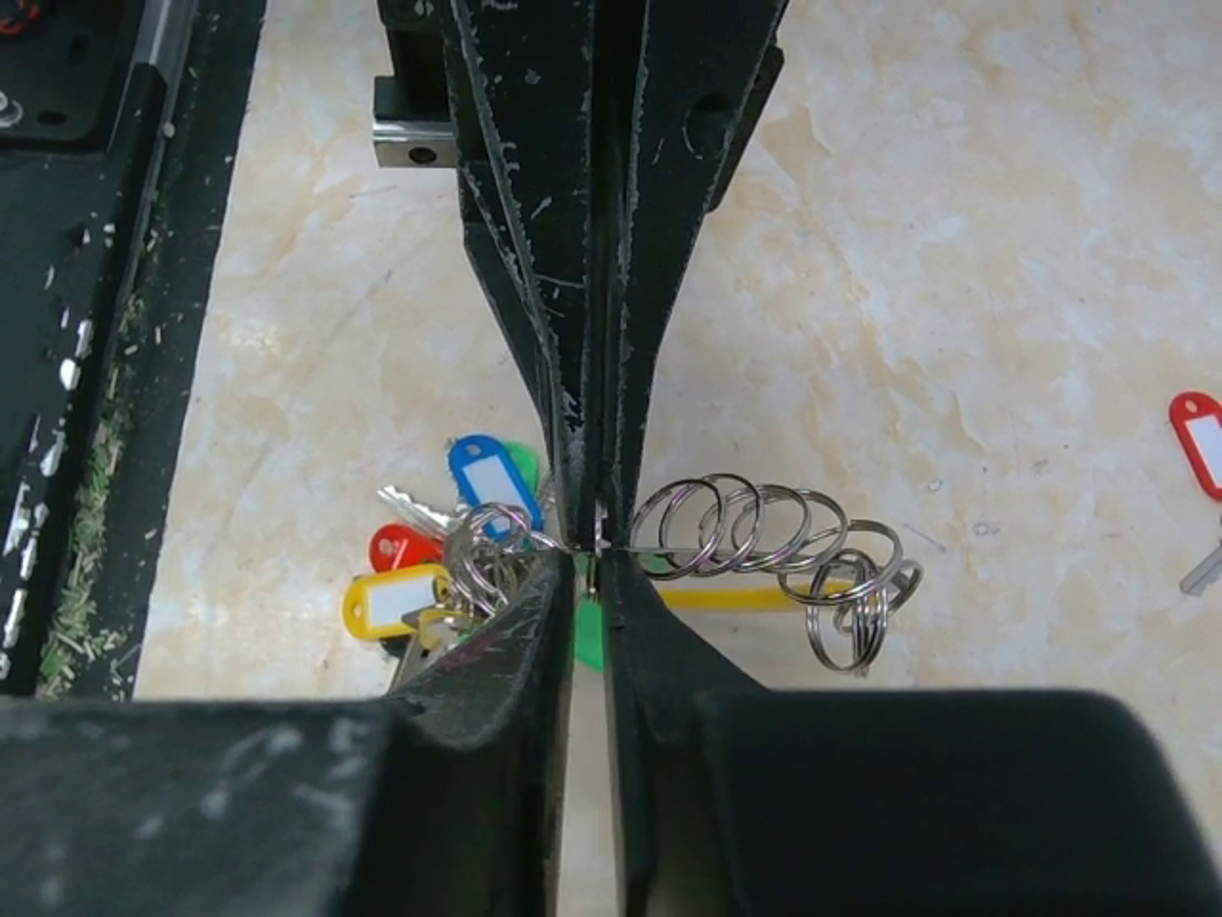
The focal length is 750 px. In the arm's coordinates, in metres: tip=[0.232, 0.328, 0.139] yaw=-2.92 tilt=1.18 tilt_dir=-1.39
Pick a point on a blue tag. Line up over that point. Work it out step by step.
Blue tag: at (485, 472)
Going straight down, the gripper lands at: (563, 626)
Error right in the image ≈ -0.030 m
Error up in the image ≈ 0.054 m
Image right, in the arm's axes = (cos(yaw), sin(yaw)) = (cos(-2.92), sin(-2.92)) = (-0.976, -0.220)
Image up, in the arm's axes = (-sin(yaw), cos(yaw)) = (0.220, -0.976)
Move = error right · image right + error up · image up = -0.030 · (-0.976, -0.220) + 0.054 · (0.220, -0.976) = (0.041, -0.046) m
New position = tip + move = (0.232, 0.328) + (0.041, -0.046) = (0.273, 0.282) m
Length of the move = √(0.041² + (-0.046)²) = 0.062 m
Lined up already (within 0.02 m)? 0.062 ≥ 0.02, so no
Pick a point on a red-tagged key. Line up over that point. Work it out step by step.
Red-tagged key: at (396, 545)
Going straight down, the gripper lands at: (563, 626)
Error right in the image ≈ -0.061 m
Error up in the image ≈ 0.027 m
Image right, in the arm's axes = (cos(yaw), sin(yaw)) = (cos(-2.92), sin(-2.92)) = (-0.976, -0.220)
Image up, in the arm's axes = (-sin(yaw), cos(yaw)) = (0.220, -0.976)
Move = error right · image right + error up · image up = -0.061 · (-0.976, -0.220) + 0.027 · (0.220, -0.976) = (0.065, -0.013) m
New position = tip + move = (0.232, 0.328) + (0.065, -0.013) = (0.297, 0.315) m
Length of the move = √(0.065² + (-0.013)²) = 0.066 m
Lined up already (within 0.02 m)? 0.066 ≥ 0.02, so no
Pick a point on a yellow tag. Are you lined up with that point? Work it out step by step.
Yellow tag: at (379, 600)
Going straight down, the gripper lands at: (563, 626)
Error right in the image ≈ -0.064 m
Error up in the image ≈ 0.007 m
Image right, in the arm's axes = (cos(yaw), sin(yaw)) = (cos(-2.92), sin(-2.92)) = (-0.976, -0.220)
Image up, in the arm's axes = (-sin(yaw), cos(yaw)) = (0.220, -0.976)
Move = error right · image right + error up · image up = -0.064 · (-0.976, -0.220) + 0.007 · (0.220, -0.976) = (0.064, 0.007) m
New position = tip + move = (0.232, 0.328) + (0.064, 0.007) = (0.296, 0.335) m
Length of the move = √(0.064² + 0.007²) = 0.064 m
Lined up (within 0.02 m)? 0.064 ≥ 0.02, so no
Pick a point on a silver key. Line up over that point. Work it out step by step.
Silver key: at (1207, 572)
Going straight down, the gripper lands at: (563, 626)
Error right in the image ≈ 0.253 m
Error up in the image ≈ 0.023 m
Image right, in the arm's axes = (cos(yaw), sin(yaw)) = (cos(-2.92), sin(-2.92)) = (-0.976, -0.220)
Image up, in the arm's axes = (-sin(yaw), cos(yaw)) = (0.220, -0.976)
Move = error right · image right + error up · image up = 0.253 · (-0.976, -0.220) + 0.023 · (0.220, -0.976) = (-0.242, -0.078) m
New position = tip + move = (0.232, 0.328) + (-0.242, -0.078) = (-0.010, 0.250) m
Length of the move = √((-0.242)² + (-0.078)²) = 0.254 m
Lined up already (within 0.02 m)? 0.254 ≥ 0.02, so no
